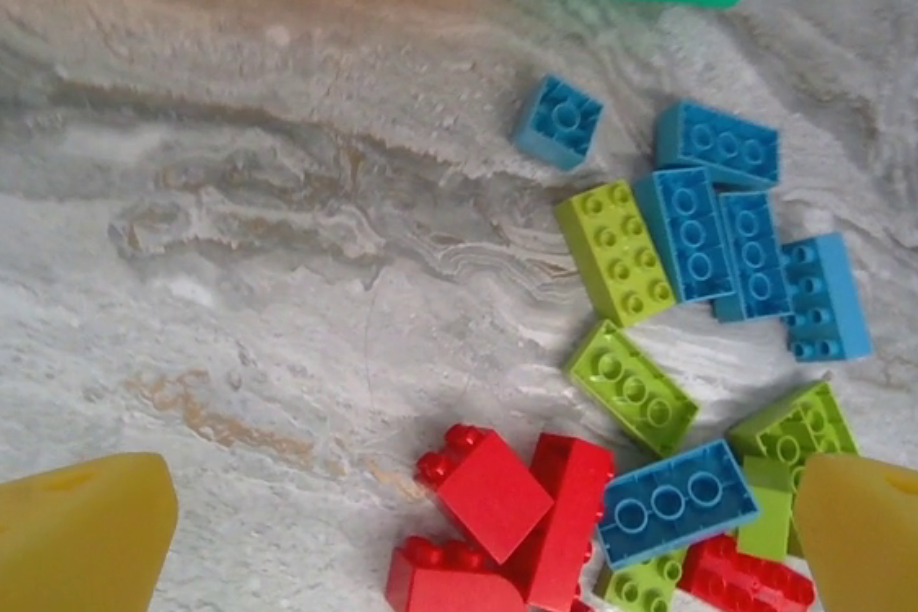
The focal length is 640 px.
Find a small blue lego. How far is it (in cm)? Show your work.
Position in the image: (555, 131)
Edge pixels: (541, 158), (576, 88)
Span in pixels = √((576 − 541)² + (158 − 88)²) = 78 px
Real span ≈ 3.7 cm
Distance from the camera = focal length × real span ÷ span in pixels = 640 × 3.7 ÷ 78 = 30.4 cm
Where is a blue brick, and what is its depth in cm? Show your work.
Position in the image: (679, 501)
Edge pixels: (656, 462), (686, 543)
Span in pixels = √((686 − 656)² + (543 − 462)²) = 86 px
Real span ≈ 3.3 cm
Distance from the camera = focal length × real span ÷ span in pixels = 640 × 3.3 ÷ 86 = 24.6 cm
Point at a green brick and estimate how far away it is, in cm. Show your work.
Position in the image: (649, 405)
Edge pixels: (612, 413), (657, 366)
Span in pixels = √((657 − 612)² + (413 − 366)²) = 65 px
Real span ≈ 3.0 cm
Distance from the camera = focal length × real span ÷ span in pixels = 640 × 3.0 ÷ 65 = 29.5 cm
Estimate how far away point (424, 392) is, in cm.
26.9
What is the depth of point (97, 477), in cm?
8.0
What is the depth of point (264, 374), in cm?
24.9
